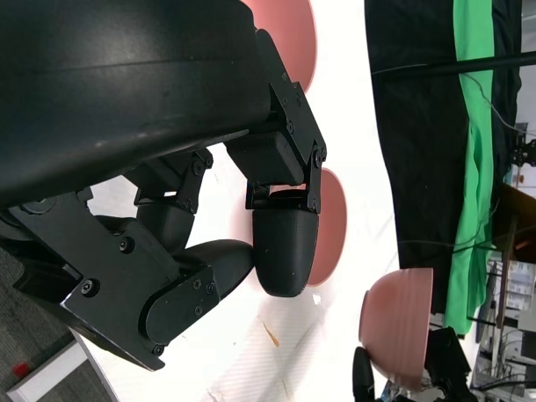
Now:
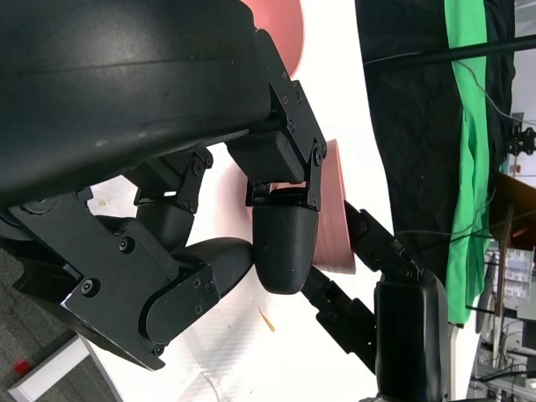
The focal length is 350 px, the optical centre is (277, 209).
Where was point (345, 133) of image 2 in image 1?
[353, 145]
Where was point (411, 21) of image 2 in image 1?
[419, 32]
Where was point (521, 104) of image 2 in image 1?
[525, 114]
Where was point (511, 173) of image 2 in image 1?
[514, 184]
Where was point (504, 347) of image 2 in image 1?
[503, 356]
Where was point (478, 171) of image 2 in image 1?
[482, 183]
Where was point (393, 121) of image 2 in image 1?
[398, 131]
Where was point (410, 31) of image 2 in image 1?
[418, 42]
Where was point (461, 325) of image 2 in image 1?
[462, 336]
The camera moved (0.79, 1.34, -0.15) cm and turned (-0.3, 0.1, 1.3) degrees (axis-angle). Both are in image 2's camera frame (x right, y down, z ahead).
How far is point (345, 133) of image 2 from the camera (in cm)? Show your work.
In image 1: (353, 145)
Lens distortion: small
With the camera's turn undone = (353, 145) rotated by (0.3, -0.1, -1.3) degrees = (351, 141)
Disparity in y = 141 − 133 = 8 px, too small to triangulate
Depth by eye ≈ 51.2 cm
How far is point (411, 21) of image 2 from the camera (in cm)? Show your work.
In image 1: (419, 32)
Lens distortion: small
With the camera's turn undone = (419, 32) rotated by (0.3, -0.1, -1.3) degrees = (415, 27)
Disparity in y = 27 − 21 = 6 px, too small to triangulate
Depth by eye ≈ 72.2 cm
